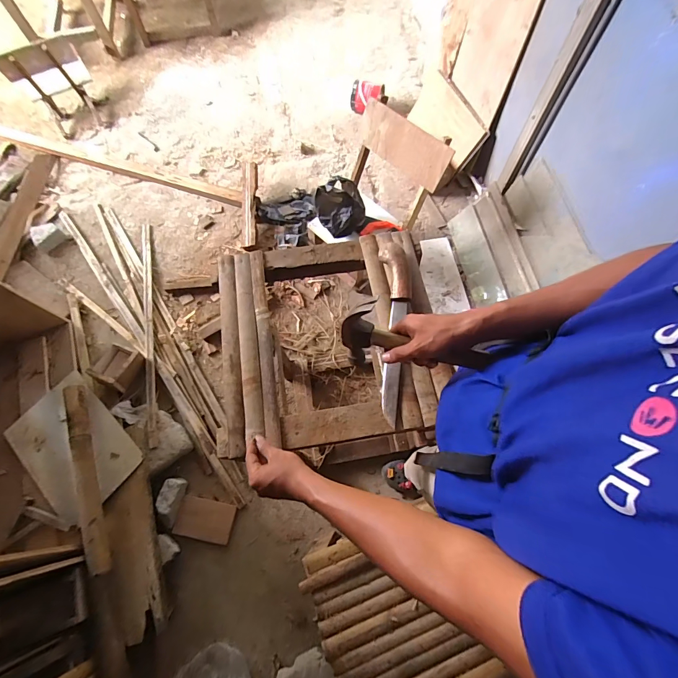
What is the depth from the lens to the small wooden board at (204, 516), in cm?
129.7
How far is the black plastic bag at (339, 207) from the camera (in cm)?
135.9
